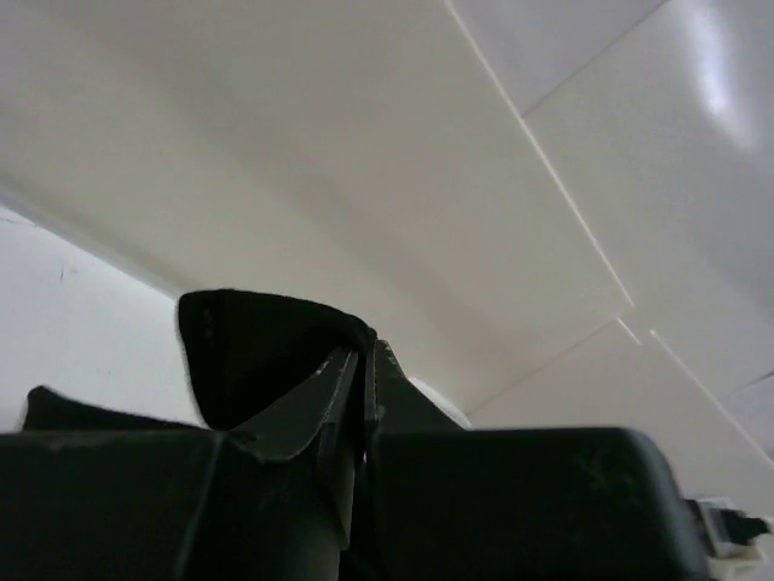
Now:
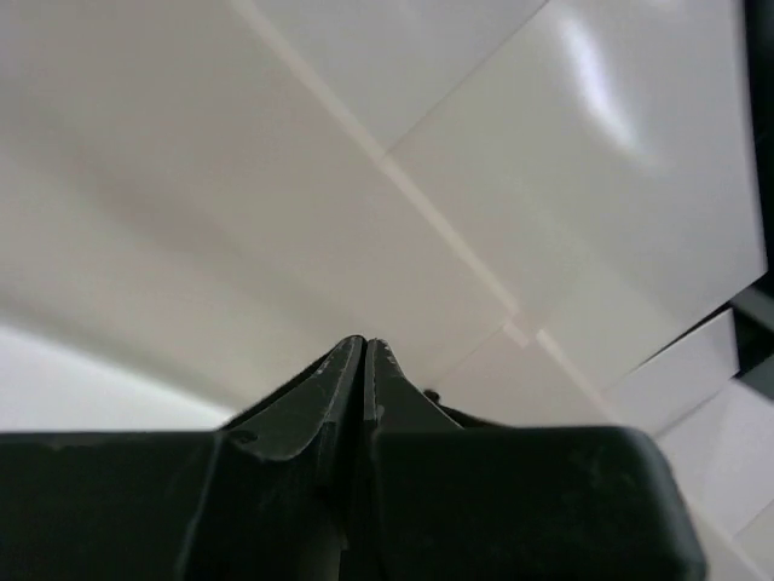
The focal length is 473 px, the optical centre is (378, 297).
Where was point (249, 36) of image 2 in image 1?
out of view
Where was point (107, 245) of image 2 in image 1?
[221, 200]
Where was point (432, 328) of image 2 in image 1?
[536, 316]
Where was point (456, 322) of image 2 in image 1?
[563, 312]
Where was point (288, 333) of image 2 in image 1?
[387, 308]
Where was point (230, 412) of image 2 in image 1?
hidden
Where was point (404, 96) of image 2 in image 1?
[552, 50]
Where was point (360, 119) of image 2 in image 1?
[500, 75]
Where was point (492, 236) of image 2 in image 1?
[619, 219]
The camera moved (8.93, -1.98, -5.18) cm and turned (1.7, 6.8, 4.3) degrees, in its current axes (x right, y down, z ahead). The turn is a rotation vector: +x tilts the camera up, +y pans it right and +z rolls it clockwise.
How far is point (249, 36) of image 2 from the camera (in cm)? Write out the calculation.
Same point in image 1: out of view, so can't triangulate
Depth by eye ≈ 57.3 cm
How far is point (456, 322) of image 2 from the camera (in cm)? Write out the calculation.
Same point in image 1: (563, 312)
Lens distortion: small
With the camera's turn undone = (563, 312) rotated by (-1.7, -6.8, -4.3) degrees = (502, 314)
Shift in x = 502 - 456 = 46 px
Pixels from centre = 502 - 378 = 124 px
Depth = (focal length · move right - pixels from centre · move ahead) / shift = (473 · 8.93 - 124 · (-5.18)) / 46 = (4223.89 - (-642.32)) / 46 = 4866.21 / 46 = 105.8 cm
